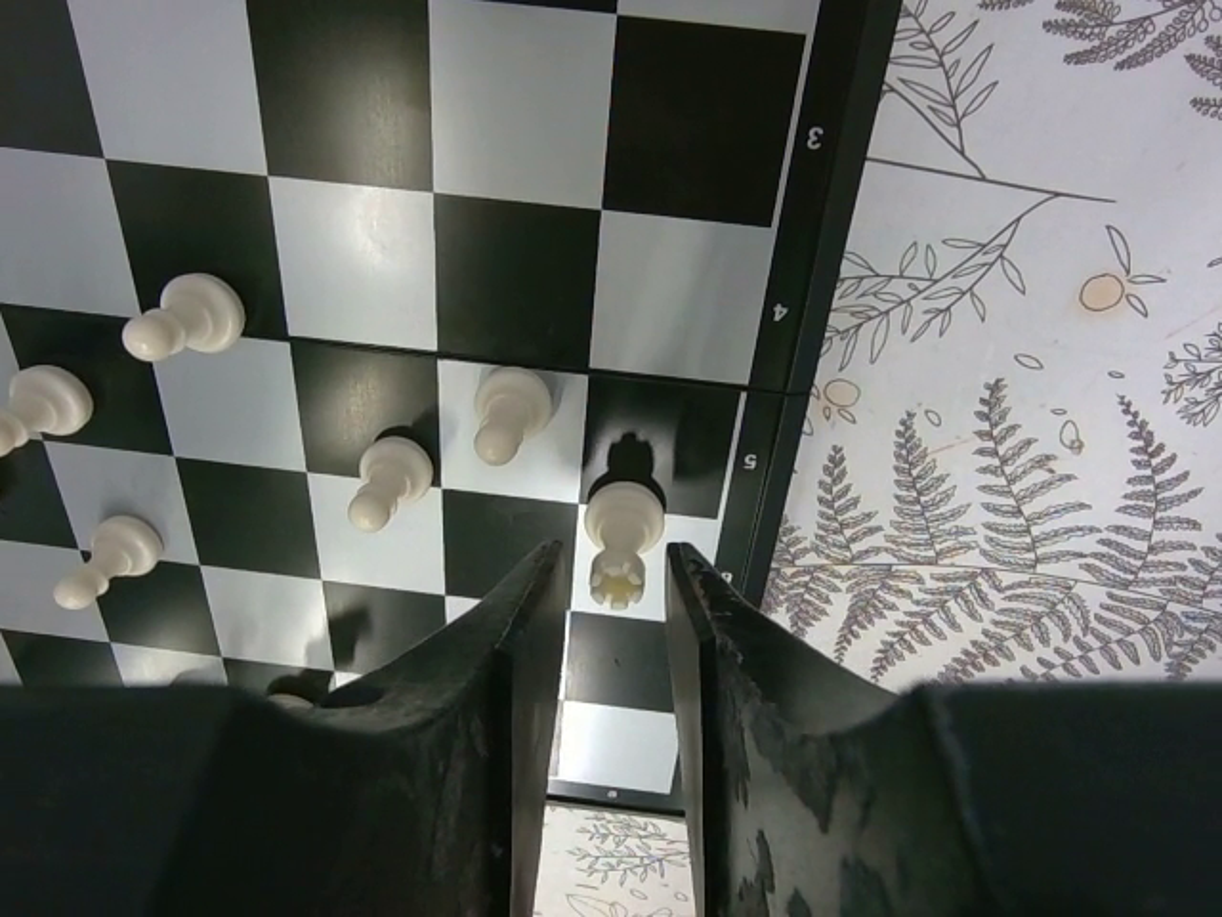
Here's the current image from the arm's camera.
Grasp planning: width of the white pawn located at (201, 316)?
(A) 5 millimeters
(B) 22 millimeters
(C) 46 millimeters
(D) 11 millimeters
B
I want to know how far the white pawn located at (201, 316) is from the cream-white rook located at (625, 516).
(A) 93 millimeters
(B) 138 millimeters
A
